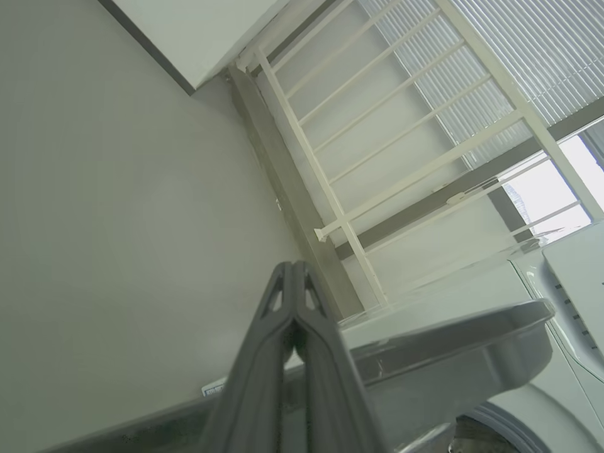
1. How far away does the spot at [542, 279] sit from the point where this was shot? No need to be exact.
around 42 cm
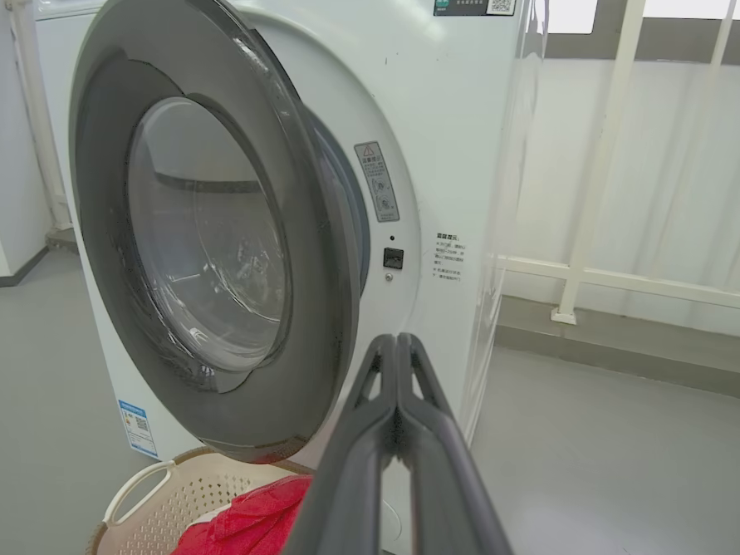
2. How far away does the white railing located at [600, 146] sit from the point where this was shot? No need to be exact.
around 99 cm
